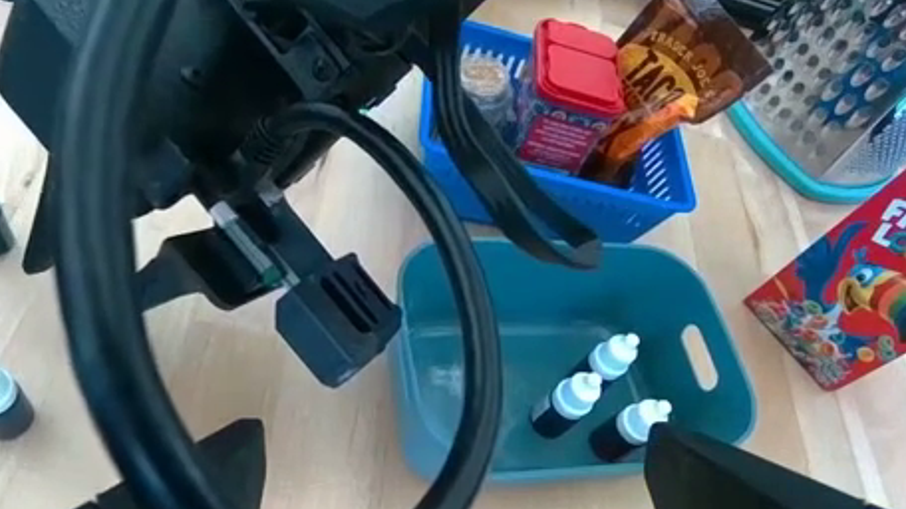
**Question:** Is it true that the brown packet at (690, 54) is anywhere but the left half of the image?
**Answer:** Yes.

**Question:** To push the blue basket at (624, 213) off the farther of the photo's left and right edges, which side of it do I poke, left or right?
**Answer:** Right.

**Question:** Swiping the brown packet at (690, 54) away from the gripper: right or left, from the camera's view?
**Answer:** Right.

